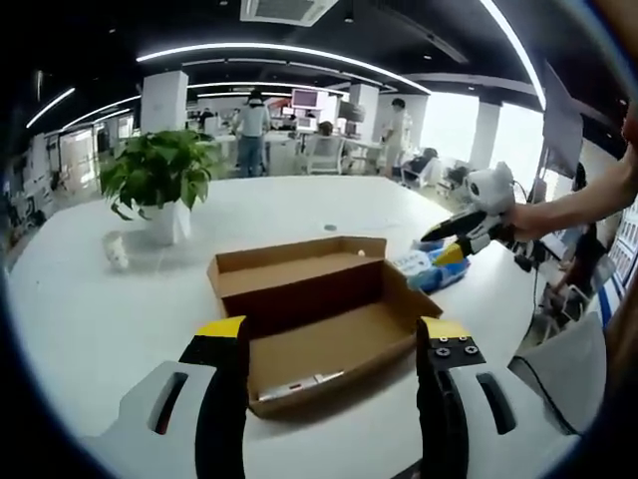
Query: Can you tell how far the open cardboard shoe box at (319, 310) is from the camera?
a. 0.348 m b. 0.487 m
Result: a
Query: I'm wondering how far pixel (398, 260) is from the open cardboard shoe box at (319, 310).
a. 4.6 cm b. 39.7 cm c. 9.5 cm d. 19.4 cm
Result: d
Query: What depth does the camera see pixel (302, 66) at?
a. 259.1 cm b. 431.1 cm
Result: b
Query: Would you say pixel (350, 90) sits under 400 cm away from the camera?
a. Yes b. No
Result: b
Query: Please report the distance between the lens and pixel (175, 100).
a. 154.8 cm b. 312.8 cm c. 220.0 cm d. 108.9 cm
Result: b
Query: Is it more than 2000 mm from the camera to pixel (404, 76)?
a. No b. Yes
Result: b
